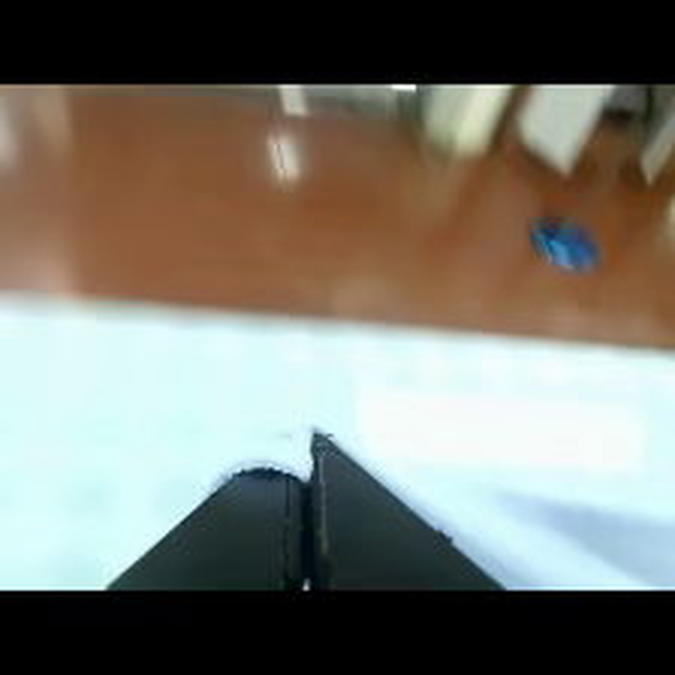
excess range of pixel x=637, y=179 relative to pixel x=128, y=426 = 0.555 metres
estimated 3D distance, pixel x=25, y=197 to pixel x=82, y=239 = 0.100 metres
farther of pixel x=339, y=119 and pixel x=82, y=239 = pixel x=339, y=119
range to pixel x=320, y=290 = 0.854 metres
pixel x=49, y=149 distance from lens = 0.937 metres
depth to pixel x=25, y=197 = 0.859 metres
